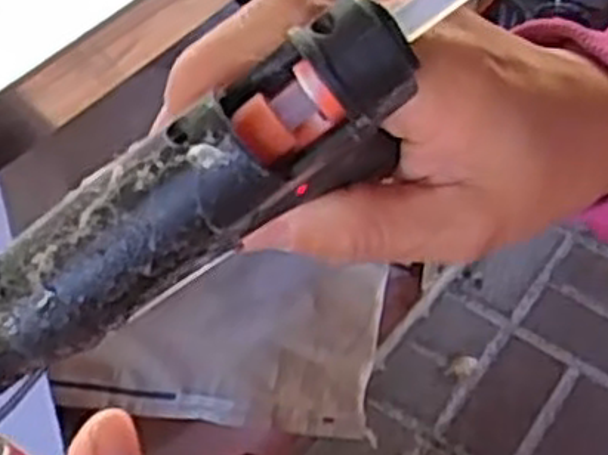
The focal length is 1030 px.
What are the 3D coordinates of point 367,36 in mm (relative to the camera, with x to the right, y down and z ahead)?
(11, -34, 179)

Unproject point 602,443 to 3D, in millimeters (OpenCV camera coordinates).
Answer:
(360, 259, 1252)

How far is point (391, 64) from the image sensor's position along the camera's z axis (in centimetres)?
18.0

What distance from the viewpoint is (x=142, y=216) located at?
182 millimetres

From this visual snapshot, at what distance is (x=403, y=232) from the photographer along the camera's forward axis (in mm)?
239

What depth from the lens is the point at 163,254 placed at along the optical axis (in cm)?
18.6

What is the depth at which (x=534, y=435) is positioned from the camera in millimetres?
1233

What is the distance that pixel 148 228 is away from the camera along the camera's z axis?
7.18 inches

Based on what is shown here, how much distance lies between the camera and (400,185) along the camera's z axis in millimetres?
248

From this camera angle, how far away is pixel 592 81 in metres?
0.279

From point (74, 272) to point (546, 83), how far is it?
13.1 centimetres

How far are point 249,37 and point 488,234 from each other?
3.11 inches

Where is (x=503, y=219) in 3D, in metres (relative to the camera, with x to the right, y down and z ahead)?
(0.048, -0.002, 0.246)

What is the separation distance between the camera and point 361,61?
18.0cm
